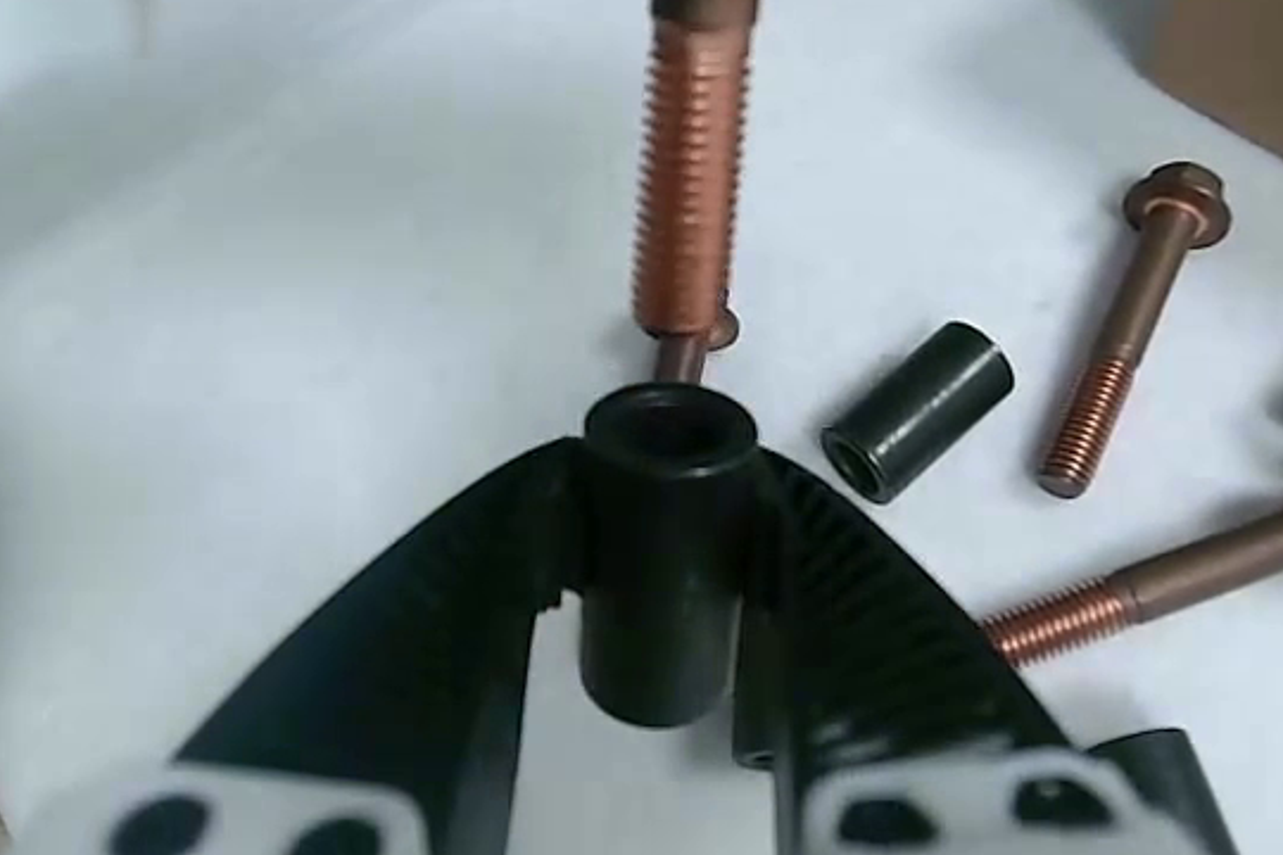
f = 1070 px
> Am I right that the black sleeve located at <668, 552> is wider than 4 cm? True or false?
false
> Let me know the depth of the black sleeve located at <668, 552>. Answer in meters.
approximately 0.113 m
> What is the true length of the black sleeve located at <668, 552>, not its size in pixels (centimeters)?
approximately 3.9 cm
